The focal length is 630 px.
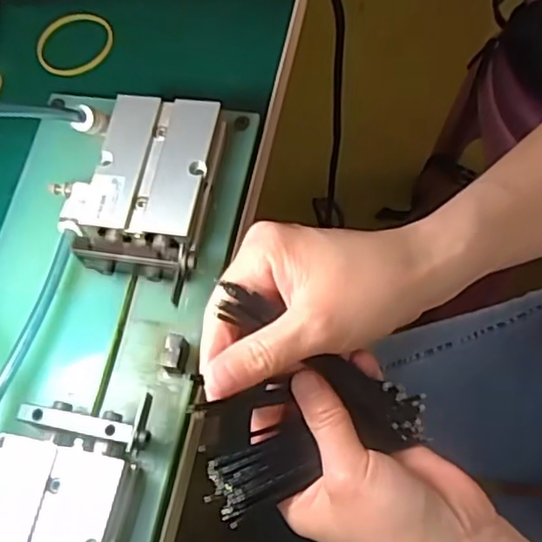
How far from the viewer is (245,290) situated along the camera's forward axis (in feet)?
0.884

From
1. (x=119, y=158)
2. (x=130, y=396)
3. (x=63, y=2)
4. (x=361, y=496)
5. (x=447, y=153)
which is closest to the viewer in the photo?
(x=361, y=496)

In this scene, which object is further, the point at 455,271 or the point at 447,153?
the point at 447,153

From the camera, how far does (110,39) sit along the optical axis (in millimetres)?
386

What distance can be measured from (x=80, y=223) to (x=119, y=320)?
4.9 centimetres

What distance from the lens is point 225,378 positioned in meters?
0.251

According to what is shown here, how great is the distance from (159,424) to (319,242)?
0.356 feet

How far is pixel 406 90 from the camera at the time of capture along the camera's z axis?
1.454 m

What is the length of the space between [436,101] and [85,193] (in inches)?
50.83

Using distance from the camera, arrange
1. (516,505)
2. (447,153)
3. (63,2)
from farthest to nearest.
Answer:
1. (447,153)
2. (516,505)
3. (63,2)

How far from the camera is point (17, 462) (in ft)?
0.847

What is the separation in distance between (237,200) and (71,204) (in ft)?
0.270

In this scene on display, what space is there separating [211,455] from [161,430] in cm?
2.6

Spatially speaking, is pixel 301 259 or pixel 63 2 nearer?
pixel 301 259

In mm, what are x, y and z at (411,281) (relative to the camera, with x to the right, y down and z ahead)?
(58, 5, 264)

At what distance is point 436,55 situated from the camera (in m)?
1.441

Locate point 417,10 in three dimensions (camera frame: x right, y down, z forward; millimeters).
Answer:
(302, -530, 1387)

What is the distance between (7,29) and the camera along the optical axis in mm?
404

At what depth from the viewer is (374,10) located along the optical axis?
136.6 cm

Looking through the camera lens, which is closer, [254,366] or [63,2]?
[254,366]

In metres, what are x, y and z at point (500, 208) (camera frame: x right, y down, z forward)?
(0.101, -0.026, 0.285)

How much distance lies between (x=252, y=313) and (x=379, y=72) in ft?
4.122

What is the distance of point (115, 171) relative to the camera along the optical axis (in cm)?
31.9
